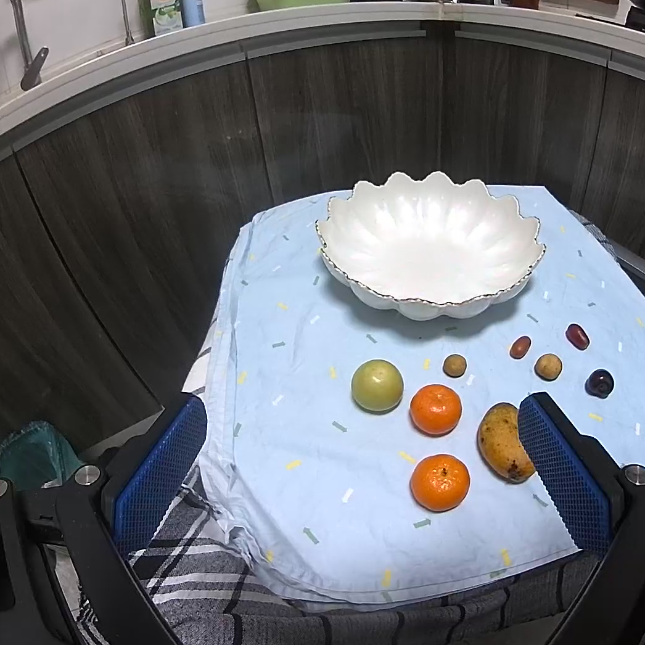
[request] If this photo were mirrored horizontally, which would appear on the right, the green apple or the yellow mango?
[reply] the green apple
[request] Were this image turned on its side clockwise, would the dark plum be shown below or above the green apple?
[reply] below
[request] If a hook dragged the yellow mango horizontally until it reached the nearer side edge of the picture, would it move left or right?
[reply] right
